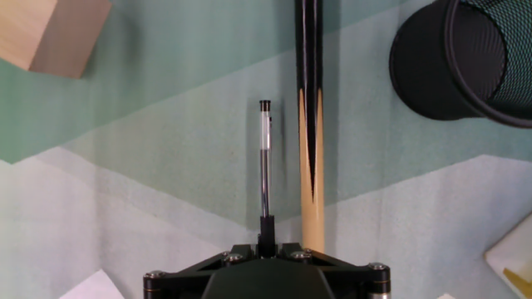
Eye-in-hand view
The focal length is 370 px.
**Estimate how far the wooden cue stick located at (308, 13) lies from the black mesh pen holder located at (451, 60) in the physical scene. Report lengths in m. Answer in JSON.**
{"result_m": 0.108}

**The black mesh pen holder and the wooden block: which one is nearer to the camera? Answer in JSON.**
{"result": "black mesh pen holder"}

